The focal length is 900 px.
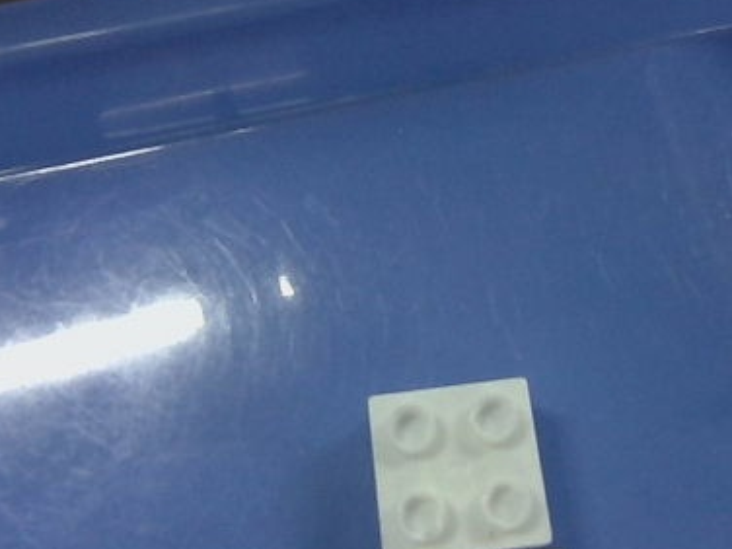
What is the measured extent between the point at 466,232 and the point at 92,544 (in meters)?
0.10

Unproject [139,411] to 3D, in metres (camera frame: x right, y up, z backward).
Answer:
(-0.048, -0.029, -0.201)

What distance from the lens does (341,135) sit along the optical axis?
8.63 inches

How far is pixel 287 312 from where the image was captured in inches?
8.11

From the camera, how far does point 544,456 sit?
0.629ft

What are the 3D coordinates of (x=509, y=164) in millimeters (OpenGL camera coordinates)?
(34, 27, -214)

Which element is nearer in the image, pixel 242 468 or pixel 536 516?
pixel 536 516

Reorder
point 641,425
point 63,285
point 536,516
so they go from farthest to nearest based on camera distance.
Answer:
1. point 63,285
2. point 641,425
3. point 536,516

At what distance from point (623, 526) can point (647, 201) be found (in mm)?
75

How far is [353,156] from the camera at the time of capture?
0.22 metres

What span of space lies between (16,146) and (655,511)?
6.46 inches

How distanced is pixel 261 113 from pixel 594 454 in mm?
111

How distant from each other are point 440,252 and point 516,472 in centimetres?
5.7

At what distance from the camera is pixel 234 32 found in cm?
20.1

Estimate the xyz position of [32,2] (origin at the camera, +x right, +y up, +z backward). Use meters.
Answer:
(-0.071, 0.058, -0.200)

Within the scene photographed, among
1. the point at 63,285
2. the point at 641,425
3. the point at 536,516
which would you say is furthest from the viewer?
the point at 63,285

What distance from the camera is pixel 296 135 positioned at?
0.721ft

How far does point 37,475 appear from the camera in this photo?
0.651ft

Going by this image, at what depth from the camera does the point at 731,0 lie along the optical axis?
0.21 meters

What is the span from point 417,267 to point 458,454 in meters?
0.05

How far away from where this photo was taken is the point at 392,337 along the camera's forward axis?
0.664 feet

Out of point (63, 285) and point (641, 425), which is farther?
point (63, 285)
